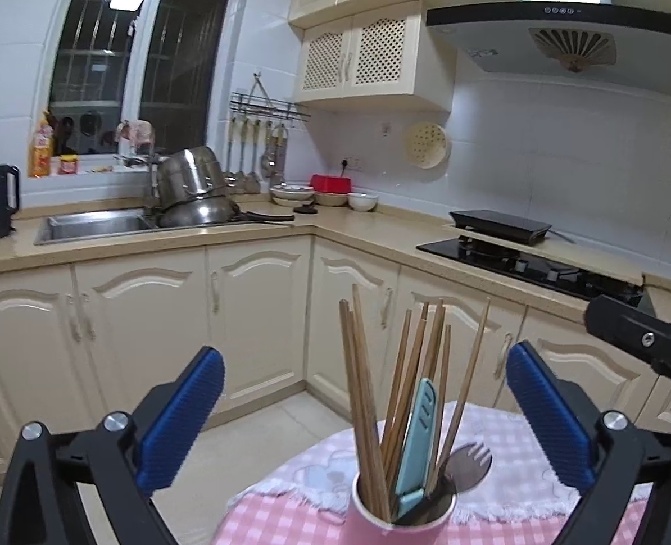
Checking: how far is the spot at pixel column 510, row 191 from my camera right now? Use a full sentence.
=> The camera sees the spot at pixel column 510, row 191 at a depth of 124.4 cm.
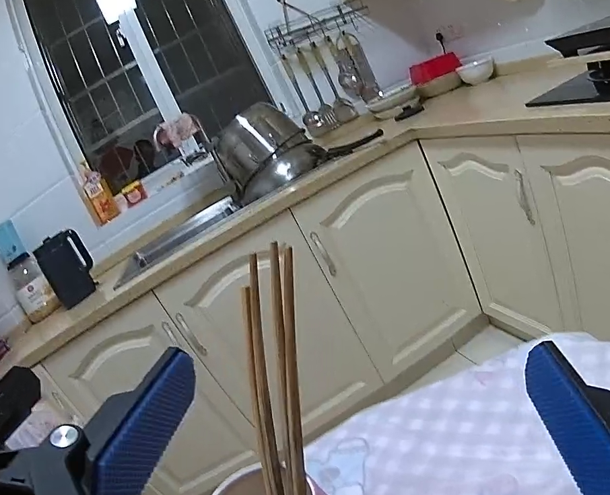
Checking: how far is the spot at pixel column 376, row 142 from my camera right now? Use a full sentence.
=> The camera sees the spot at pixel column 376, row 142 at a depth of 112.8 cm.
